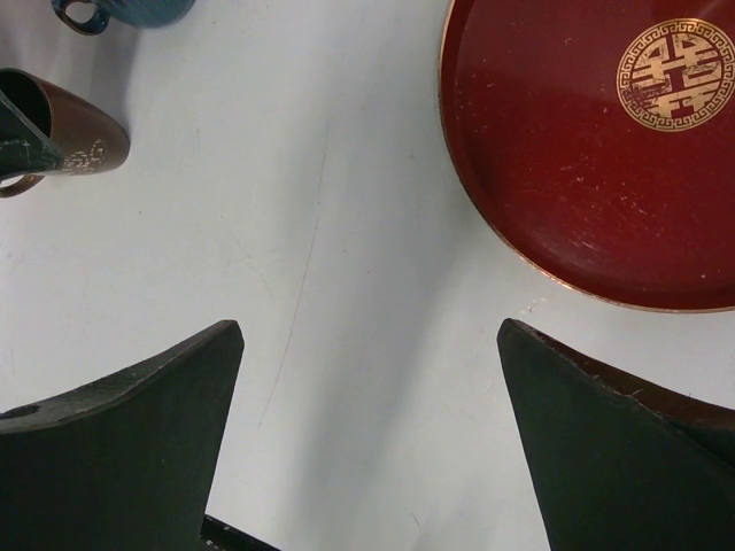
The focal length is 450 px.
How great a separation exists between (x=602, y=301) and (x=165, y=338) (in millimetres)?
350

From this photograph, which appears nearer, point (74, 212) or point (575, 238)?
point (575, 238)

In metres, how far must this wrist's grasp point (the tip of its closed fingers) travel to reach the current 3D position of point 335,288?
0.204

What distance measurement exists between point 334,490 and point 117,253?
0.276 metres

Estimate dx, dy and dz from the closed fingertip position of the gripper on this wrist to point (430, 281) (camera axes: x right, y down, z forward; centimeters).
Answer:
(4.4, -1.4, 18.6)

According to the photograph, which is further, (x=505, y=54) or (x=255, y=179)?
(x=255, y=179)

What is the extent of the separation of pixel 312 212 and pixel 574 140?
7.65 inches

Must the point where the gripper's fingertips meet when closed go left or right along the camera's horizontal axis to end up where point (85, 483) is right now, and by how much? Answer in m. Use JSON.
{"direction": "left", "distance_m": 0.044}

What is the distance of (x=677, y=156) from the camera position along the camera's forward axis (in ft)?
0.957

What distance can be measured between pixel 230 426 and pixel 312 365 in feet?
0.315

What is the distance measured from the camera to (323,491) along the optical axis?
0.371 metres

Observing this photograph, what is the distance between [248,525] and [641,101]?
45.0cm

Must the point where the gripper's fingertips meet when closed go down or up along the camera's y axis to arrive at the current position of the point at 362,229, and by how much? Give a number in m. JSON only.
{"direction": "up", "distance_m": 0.054}

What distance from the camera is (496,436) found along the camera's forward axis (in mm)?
337

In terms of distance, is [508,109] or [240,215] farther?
[240,215]

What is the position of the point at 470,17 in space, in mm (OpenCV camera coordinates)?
(67, -179, 305)

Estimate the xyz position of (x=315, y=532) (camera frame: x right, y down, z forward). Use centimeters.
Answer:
(-4.9, 21.5, 37.7)

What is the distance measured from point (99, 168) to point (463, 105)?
286mm

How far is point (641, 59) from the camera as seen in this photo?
0.954 ft

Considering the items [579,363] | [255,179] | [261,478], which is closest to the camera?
[579,363]

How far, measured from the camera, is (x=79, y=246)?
396mm

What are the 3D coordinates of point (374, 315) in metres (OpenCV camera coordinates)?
(0.002, 0.028, 0.347)

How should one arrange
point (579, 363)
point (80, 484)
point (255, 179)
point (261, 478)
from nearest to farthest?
point (80, 484) → point (579, 363) → point (255, 179) → point (261, 478)

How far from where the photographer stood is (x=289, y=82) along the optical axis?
13.49 inches

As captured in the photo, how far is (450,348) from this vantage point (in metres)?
0.337

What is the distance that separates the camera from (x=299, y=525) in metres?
0.380

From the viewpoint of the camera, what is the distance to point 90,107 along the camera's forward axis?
0.335 m
